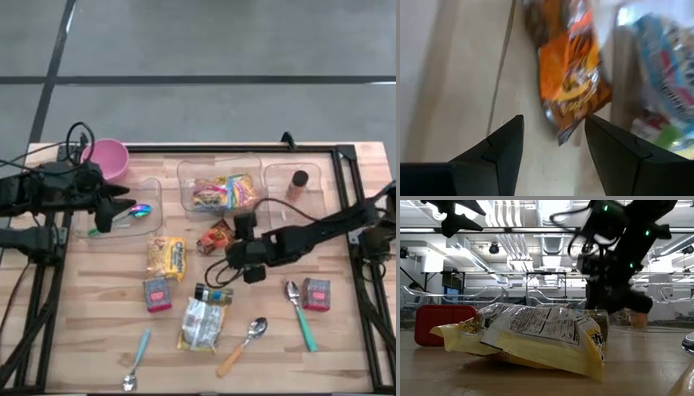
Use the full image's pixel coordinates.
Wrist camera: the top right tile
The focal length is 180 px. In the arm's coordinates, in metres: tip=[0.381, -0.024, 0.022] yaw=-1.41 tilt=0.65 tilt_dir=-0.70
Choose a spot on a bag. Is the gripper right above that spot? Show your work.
Bag: pixel (573, 77)
Going straight down, the gripper lands at: (531, 120)
Gap right in the image ≈ 0.030 m
Gap up in the image ≈ 0.033 m
Image right, in the arm's axes = (cos(yaw), sin(yaw)) = (cos(-1.41), sin(-1.41)) = (0.160, -0.987)
Image up, in the arm's axes = (-sin(yaw), cos(yaw)) = (0.987, 0.160)
Move = gap right × image right + gap up × image up = 0.030 × (0.160, -0.987) + 0.033 × (0.987, 0.160) = (0.037, -0.024) m
Goal = tip + move = (0.381, -0.024) + (0.037, -0.024) = (0.418, -0.048) m
Distance to move = √(0.037² + (-0.024)²) = 0.044 m
Lined up (within 0.02 m)? 0.044 ≥ 0.02, so no
